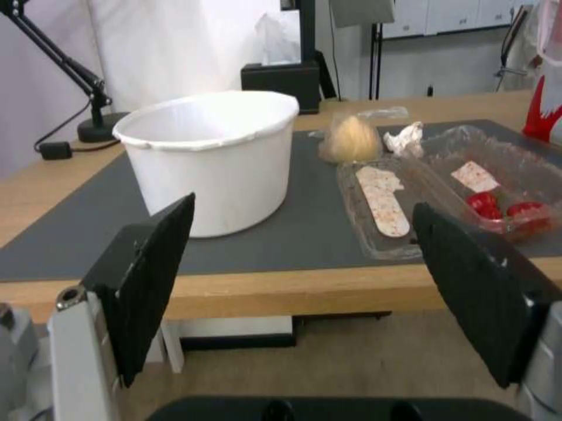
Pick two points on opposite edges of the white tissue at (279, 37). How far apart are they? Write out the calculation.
Physical size ≈ 9.8 cm
Edges: (261, 39), (300, 36)
Apparent size = sqrt((300 - 261)^2 + (39 - 36)^2) = 39 px
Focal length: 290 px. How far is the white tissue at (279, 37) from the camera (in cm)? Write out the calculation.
Distance from the camera = focal length * physical size / apparent size = 290 * 9.8 / 39 = 72.9 cm
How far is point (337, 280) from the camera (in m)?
0.260
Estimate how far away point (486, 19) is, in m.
2.802
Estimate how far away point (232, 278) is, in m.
0.269
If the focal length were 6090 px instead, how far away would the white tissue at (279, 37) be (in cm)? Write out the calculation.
Distance from the camera = focal length * physical size / apparent size = 6090 * 9.8 / 39 = 1530.3 cm
